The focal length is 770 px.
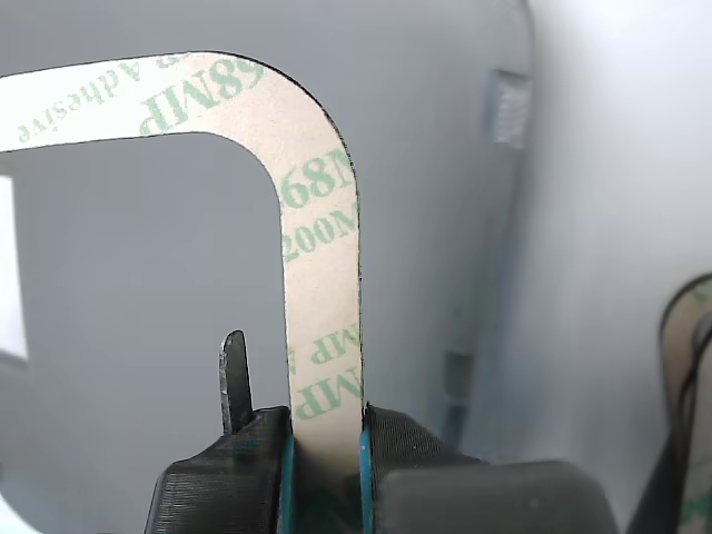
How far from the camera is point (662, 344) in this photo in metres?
0.237

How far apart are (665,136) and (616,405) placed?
9.6 cm

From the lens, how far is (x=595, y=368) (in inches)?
9.69

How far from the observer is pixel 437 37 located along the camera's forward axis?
0.169 meters

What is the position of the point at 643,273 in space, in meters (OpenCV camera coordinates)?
(0.087, -0.004, 0.229)

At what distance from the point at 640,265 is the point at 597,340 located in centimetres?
3.0

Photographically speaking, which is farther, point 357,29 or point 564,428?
point 564,428

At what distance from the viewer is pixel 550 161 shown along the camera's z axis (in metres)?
0.220

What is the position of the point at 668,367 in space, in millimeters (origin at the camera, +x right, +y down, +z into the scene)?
(101, 28, 239)

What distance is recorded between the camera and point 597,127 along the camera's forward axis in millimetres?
212

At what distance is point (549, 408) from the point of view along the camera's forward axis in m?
0.257

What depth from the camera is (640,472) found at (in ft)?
0.855

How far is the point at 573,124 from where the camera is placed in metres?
0.214

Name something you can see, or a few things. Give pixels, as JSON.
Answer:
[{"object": "holder", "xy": [134, 278]}, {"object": "frame strip", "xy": [324, 278]}]

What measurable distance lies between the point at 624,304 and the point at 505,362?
0.045m

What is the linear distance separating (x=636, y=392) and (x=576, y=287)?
4.6 centimetres

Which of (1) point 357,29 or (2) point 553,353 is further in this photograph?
(2) point 553,353

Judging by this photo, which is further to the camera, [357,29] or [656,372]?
[656,372]
